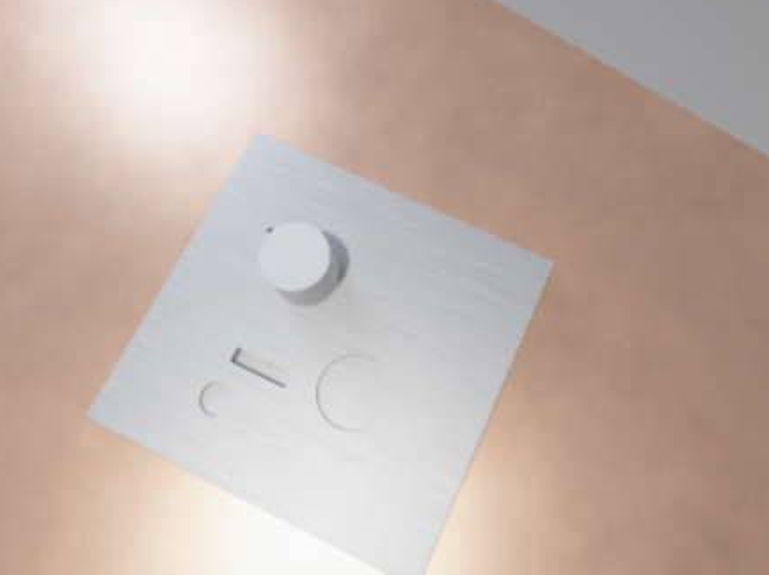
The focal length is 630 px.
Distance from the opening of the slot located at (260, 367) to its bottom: 0.8cm
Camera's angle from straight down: 14°
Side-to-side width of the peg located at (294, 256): 3.7cm
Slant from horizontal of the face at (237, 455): 0°
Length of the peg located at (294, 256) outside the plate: 4.0cm
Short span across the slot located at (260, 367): 0.9cm
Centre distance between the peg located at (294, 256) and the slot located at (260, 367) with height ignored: 5.8cm
